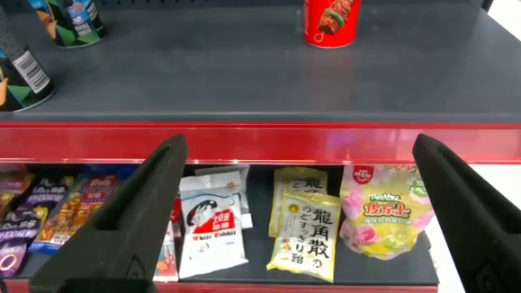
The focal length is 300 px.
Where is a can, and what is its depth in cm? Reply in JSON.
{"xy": [332, 7], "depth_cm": 33.6}
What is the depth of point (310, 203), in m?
0.679
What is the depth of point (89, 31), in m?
0.390
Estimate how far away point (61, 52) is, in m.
0.389
